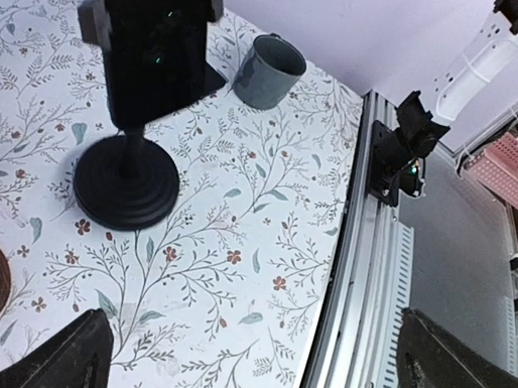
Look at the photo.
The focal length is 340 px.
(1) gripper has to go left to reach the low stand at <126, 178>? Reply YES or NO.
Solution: YES
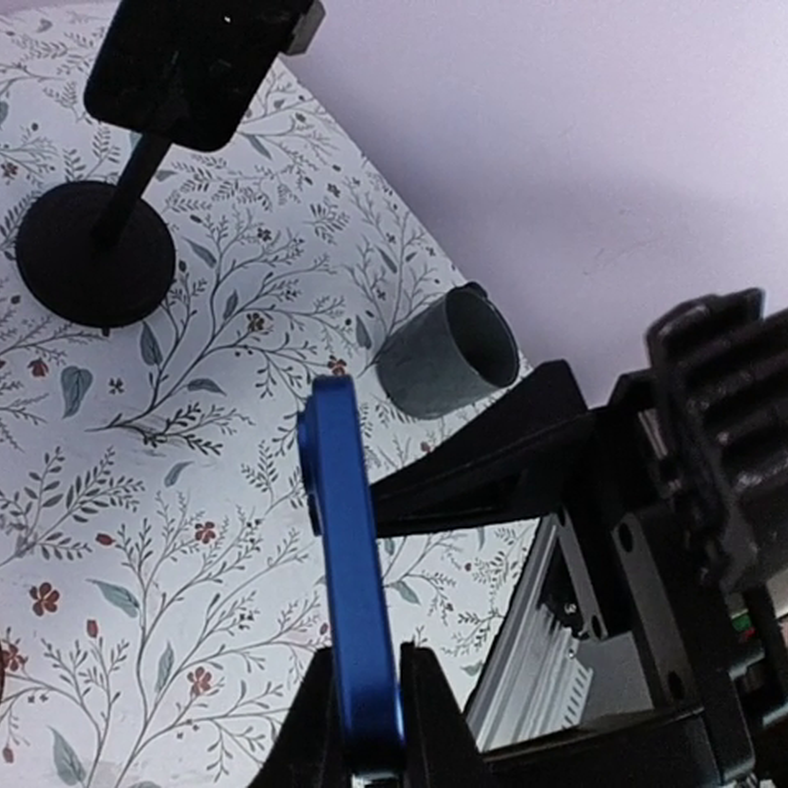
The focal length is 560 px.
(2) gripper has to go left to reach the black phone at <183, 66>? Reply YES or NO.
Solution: YES
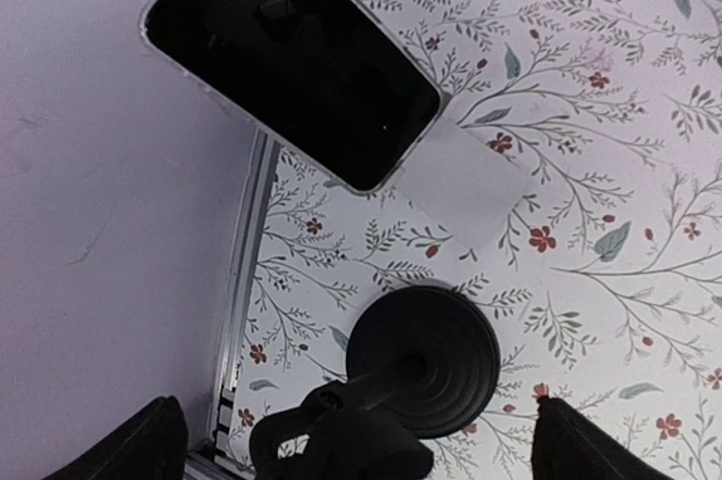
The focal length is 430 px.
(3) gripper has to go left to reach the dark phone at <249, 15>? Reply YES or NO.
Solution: YES
